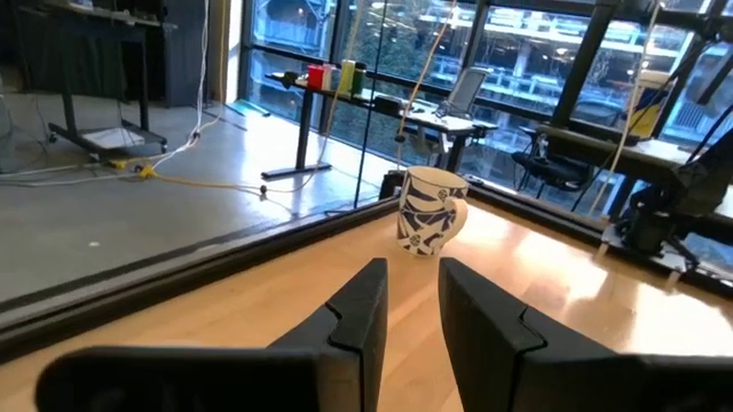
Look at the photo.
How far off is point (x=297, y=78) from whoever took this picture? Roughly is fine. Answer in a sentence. It's about 2.6m away.
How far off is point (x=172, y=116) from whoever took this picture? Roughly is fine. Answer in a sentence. It's about 3.9m away.
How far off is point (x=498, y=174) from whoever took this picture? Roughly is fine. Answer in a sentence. It's about 3.4m away.
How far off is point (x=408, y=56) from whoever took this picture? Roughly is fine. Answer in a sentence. It's about 3.5m away.
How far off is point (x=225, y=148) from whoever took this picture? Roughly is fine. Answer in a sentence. It's about 3.4m away.
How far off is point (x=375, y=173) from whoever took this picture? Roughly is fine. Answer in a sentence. It's about 3.4m away.
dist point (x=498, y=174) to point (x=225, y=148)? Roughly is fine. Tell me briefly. Just about 2.5m.
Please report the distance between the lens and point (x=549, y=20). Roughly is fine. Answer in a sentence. Point (x=549, y=20) sits about 2.9m away.
